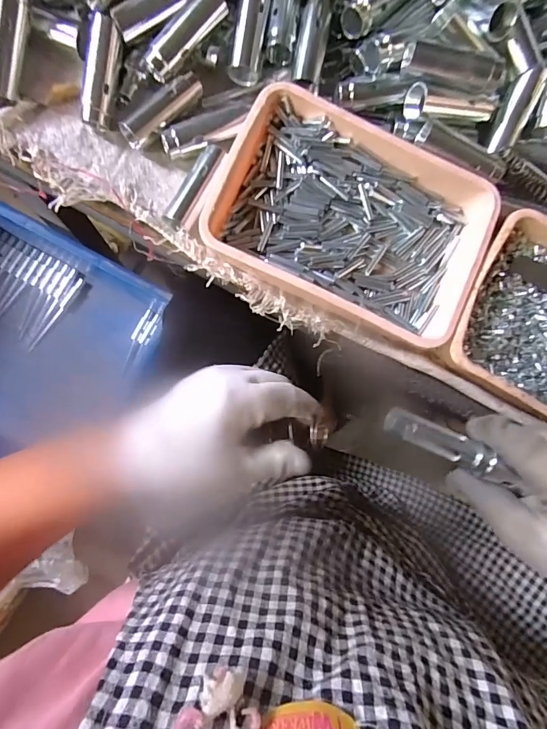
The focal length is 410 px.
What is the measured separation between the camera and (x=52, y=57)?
1.037 feet

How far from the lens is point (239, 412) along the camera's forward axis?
24.1 cm

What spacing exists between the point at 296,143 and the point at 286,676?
340 millimetres

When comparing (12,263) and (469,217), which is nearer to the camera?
(469,217)

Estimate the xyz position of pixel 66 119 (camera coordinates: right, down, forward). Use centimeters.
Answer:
(-16.1, -19.2, 32.1)

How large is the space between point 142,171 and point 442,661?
381 millimetres

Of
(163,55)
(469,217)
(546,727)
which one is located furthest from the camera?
(469,217)

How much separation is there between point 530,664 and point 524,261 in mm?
417

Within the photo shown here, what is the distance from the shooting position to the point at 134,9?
0.295 m

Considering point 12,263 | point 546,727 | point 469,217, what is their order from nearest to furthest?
1. point 546,727
2. point 469,217
3. point 12,263

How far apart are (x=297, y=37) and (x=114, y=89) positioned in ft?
0.475

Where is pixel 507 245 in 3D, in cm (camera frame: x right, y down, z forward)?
(18.9, -9.6, 33.1)

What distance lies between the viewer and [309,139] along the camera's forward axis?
0.320 meters

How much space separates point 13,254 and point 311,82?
0.499 metres

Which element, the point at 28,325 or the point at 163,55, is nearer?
the point at 163,55

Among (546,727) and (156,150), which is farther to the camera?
(156,150)

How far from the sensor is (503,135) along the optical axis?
13.06 inches

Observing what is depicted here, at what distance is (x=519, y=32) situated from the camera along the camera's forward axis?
31.8 cm

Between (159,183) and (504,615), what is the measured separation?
55.2 centimetres

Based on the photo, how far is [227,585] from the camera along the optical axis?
226 mm

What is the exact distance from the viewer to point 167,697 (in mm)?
168

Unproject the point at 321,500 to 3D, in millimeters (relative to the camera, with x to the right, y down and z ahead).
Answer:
(50, 142, 427)

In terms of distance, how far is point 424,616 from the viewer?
25.3cm
